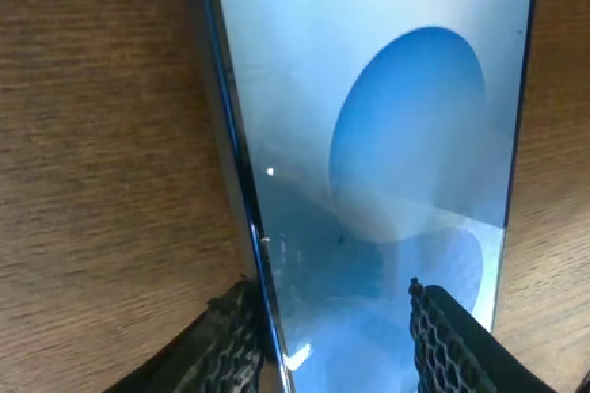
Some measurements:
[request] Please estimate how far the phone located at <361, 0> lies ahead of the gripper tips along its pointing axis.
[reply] 1.1 centimeters
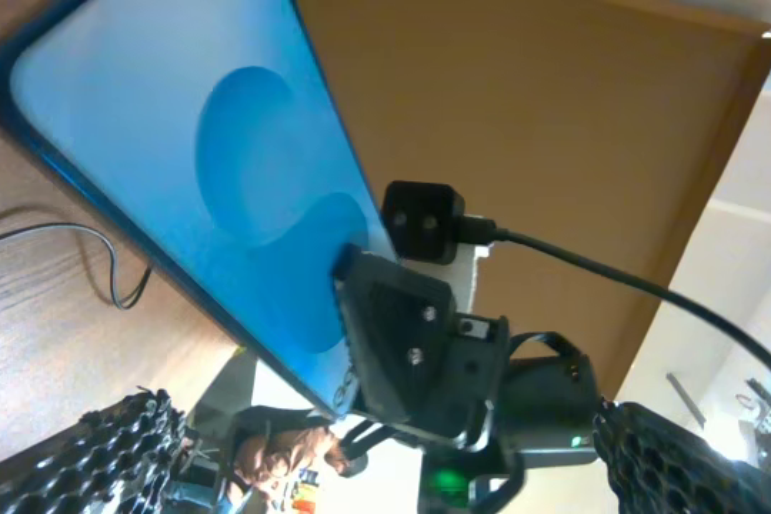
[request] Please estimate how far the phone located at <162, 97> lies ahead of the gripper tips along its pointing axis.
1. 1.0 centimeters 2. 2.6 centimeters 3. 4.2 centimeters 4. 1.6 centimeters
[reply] 2
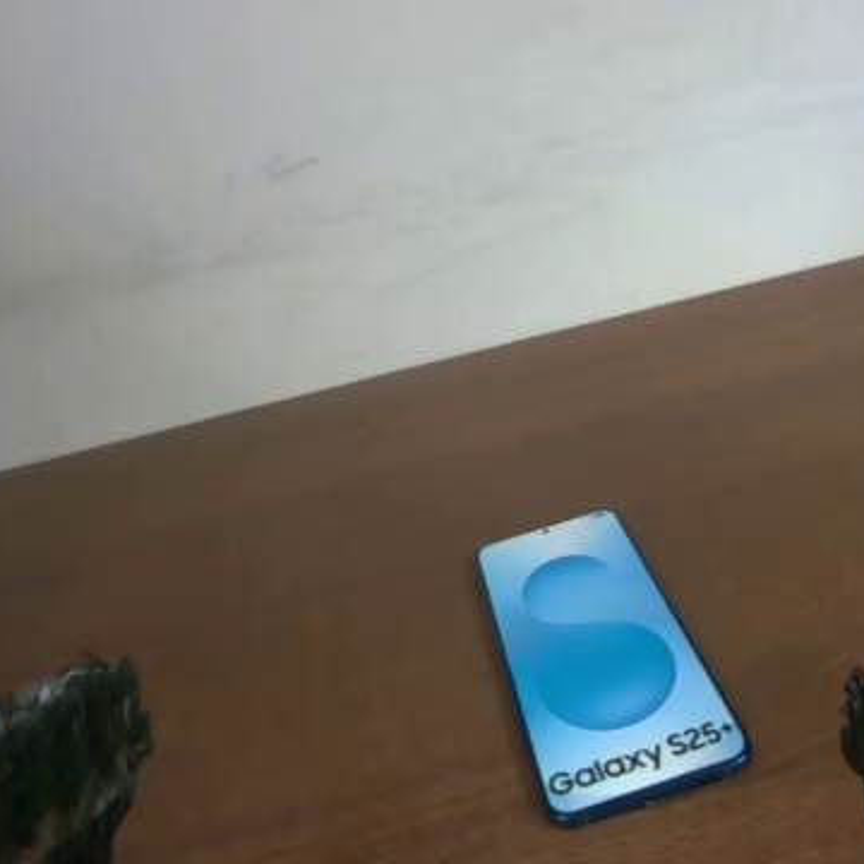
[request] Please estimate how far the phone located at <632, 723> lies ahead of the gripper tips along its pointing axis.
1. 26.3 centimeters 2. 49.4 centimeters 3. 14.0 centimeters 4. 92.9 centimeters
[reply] 3
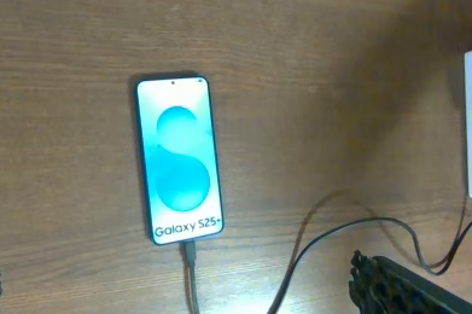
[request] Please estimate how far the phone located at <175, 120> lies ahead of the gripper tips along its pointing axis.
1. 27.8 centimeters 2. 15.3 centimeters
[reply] 1
